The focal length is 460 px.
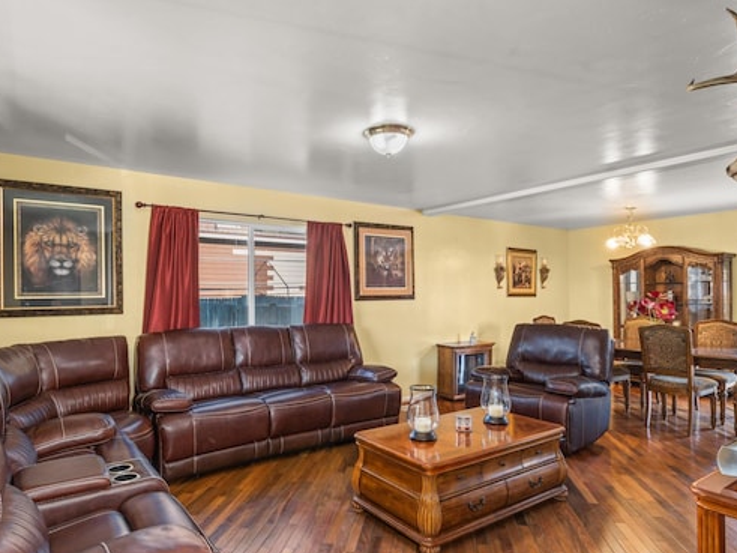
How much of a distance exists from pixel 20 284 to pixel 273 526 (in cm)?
263

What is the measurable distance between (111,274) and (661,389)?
5100 mm

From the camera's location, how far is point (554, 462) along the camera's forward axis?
2.91 metres

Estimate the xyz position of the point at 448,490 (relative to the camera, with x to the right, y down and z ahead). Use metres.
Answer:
(0.41, 1.12, 2.37)

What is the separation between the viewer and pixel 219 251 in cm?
443

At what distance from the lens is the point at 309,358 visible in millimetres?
4451

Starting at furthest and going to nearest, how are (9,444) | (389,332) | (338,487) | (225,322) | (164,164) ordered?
(389,332)
(225,322)
(164,164)
(338,487)
(9,444)

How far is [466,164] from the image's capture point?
3.81 meters

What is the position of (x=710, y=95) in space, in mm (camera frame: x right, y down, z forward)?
(1798, -948, 2525)

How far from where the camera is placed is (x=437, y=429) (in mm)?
2868

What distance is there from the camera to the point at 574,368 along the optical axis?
14.1 ft

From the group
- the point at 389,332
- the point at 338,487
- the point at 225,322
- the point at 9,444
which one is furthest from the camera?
the point at 389,332

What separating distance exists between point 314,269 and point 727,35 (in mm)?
3659

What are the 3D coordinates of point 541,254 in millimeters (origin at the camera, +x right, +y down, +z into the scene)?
(2749, -338, 7454)

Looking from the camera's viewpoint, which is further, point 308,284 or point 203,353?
point 308,284

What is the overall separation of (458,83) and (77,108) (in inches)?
83.2

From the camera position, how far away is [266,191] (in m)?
4.64

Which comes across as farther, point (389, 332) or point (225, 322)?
point (389, 332)

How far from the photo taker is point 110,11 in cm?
171

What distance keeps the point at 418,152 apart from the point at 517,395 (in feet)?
7.49

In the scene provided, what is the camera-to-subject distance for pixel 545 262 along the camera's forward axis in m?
7.47

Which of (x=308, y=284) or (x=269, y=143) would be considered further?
(x=308, y=284)

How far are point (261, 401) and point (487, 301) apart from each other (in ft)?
13.2
